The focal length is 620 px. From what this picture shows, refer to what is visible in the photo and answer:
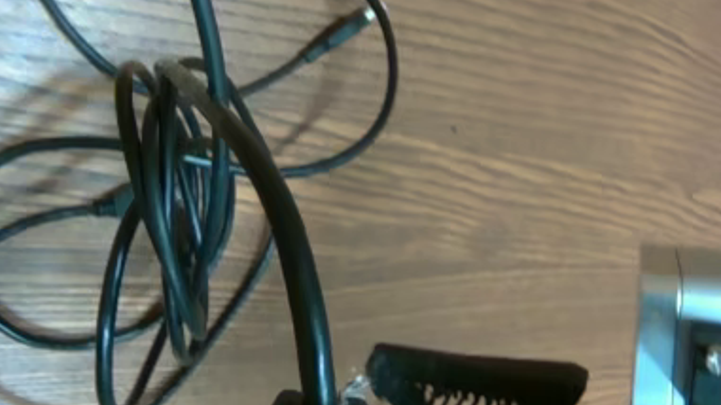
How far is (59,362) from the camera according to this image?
0.264 m

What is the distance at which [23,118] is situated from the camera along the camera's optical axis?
0.239m

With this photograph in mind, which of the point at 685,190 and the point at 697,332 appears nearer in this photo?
the point at 697,332

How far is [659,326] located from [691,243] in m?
0.503

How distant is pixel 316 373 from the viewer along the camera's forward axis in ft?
0.283

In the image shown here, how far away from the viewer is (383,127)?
13.65 inches

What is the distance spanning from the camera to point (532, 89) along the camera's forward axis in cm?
41.7

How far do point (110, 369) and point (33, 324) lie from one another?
4.2cm

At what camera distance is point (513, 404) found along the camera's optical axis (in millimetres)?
225

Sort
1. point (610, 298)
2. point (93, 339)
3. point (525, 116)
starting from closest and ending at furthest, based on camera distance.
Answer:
point (93, 339) < point (525, 116) < point (610, 298)

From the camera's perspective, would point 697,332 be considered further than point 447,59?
No

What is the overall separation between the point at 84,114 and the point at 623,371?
0.505 metres

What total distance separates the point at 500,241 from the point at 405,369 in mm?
209

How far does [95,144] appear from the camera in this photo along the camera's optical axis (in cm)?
25.5

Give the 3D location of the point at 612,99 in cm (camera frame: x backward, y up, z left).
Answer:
(-47.4, 7.8, -19.0)

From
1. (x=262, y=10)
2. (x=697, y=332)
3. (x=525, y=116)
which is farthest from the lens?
(x=525, y=116)

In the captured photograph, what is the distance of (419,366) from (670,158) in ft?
1.332

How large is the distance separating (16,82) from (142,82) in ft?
0.161

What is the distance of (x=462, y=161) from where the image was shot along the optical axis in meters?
0.391

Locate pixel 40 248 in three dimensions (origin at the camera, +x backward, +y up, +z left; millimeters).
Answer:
(-252, -20, 135)

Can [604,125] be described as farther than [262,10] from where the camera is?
Yes

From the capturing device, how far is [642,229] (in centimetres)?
53.6

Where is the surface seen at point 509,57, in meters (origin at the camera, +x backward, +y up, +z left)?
(-0.399, 0.093, -0.095)
